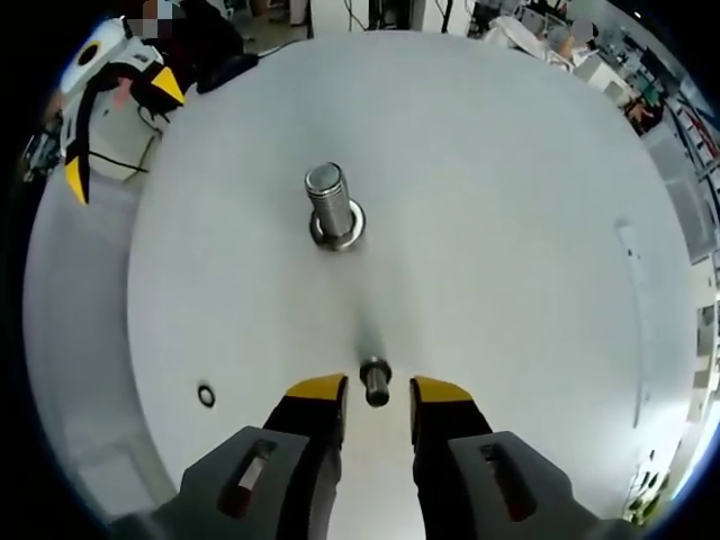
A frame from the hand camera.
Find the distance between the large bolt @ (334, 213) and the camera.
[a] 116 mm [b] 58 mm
[a] 116 mm
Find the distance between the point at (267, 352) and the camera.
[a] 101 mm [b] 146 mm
[b] 146 mm
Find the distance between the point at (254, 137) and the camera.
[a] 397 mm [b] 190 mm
[b] 190 mm
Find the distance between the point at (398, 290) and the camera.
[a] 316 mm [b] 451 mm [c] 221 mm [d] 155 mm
[d] 155 mm
